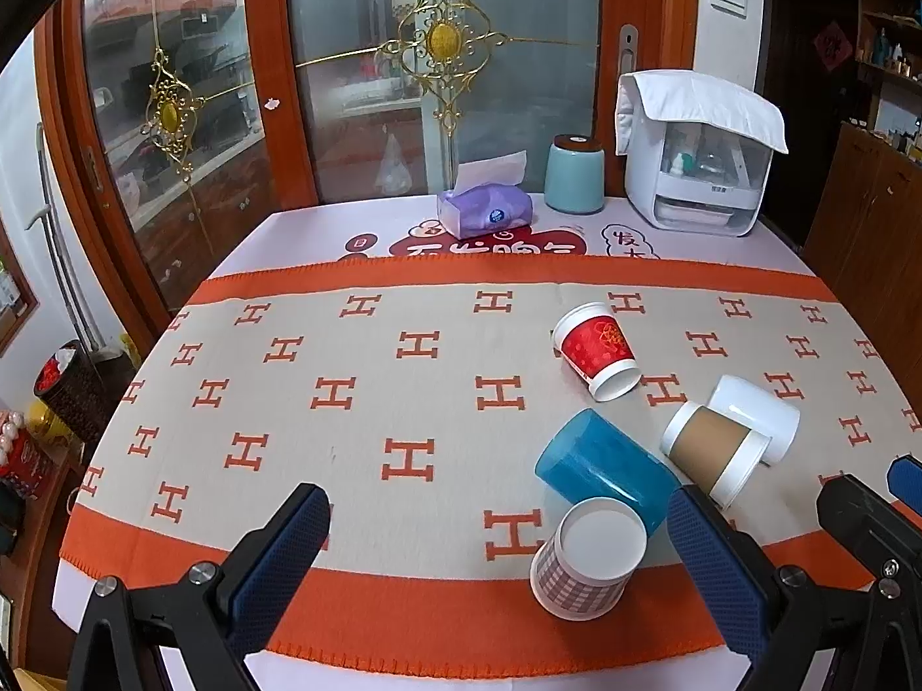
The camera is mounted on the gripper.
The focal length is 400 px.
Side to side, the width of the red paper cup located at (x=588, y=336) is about 2.3 inches.
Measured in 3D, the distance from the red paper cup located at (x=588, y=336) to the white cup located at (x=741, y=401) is 6.2 inches.
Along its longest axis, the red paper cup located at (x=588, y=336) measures 3.8 inches.
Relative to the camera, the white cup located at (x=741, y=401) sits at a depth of 12.6 inches.
